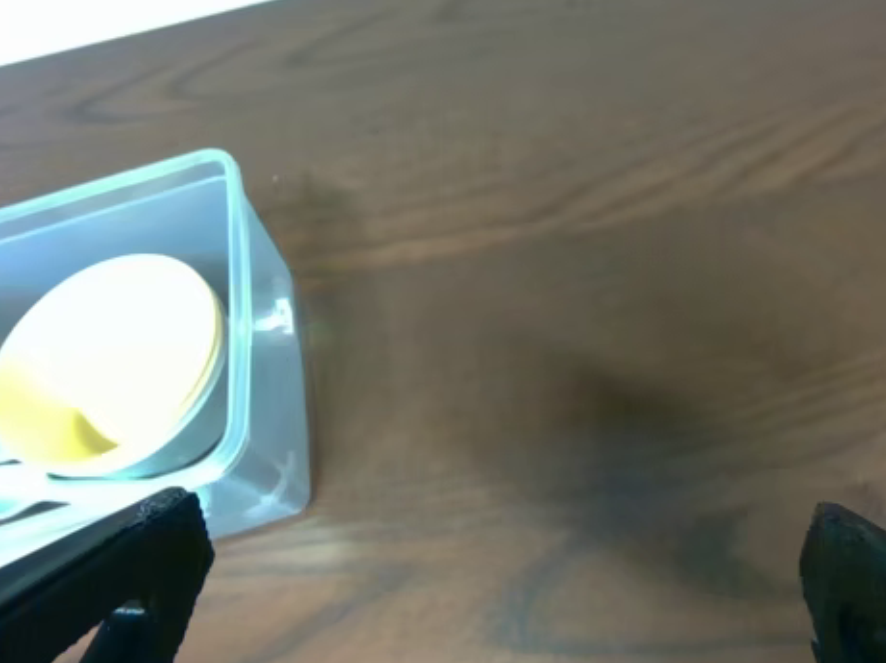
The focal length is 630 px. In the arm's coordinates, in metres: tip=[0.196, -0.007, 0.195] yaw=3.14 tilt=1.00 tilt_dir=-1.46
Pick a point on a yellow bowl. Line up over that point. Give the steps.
Yellow bowl: pixel (110, 358)
Going straight down, the gripper lands at: (585, 656)
Gap right in the image ≈ -0.241 m
Gap up in the image ≈ 0.139 m
Image right, in the arm's axes = (cos(yaw), sin(yaw)) = (cos(3.14), sin(3.14)) = (-1.000, 0.002)
Image up, in the arm's axes = (-sin(yaw), cos(yaw)) = (-0.002, -1.000)
Move = gap right · image right + gap up · image up = -0.241 · (-1.000, 0.002) + 0.139 · (-0.002, -1.000) = (0.241, -0.139) m
Target = tip + move = (0.196, -0.007) + (0.241, -0.139) = (0.437, -0.146) m
Length of the move = √(0.241² + (-0.139)²) = 0.278 m
Lined up before the move (within 0.02 m)? 0.278 ≥ 0.02, so no
